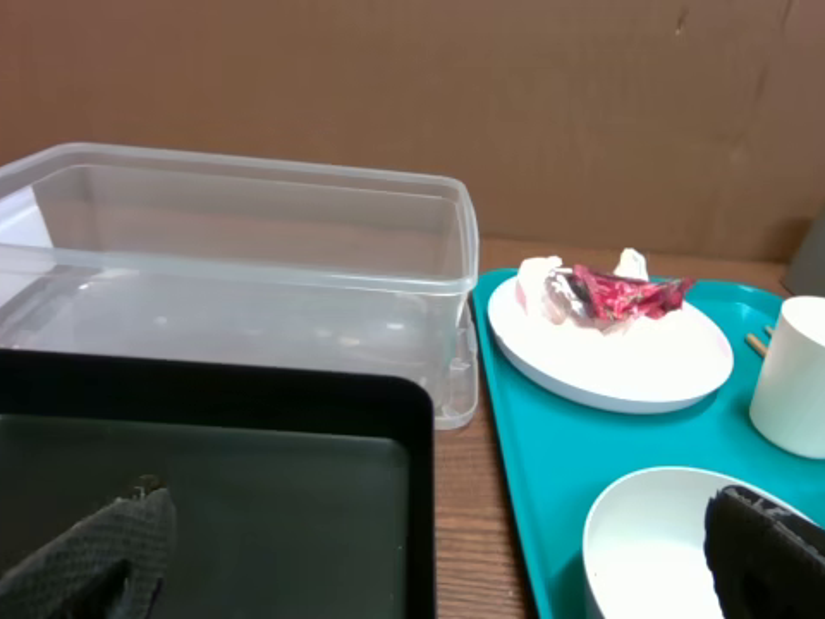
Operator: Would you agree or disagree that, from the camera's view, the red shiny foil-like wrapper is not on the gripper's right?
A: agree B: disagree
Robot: B
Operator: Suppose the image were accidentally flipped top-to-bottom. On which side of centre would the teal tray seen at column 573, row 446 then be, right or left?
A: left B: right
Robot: B
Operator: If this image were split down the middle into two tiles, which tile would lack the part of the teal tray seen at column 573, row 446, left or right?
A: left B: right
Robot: A
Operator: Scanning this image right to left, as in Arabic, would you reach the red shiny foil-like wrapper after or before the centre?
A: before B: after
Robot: A
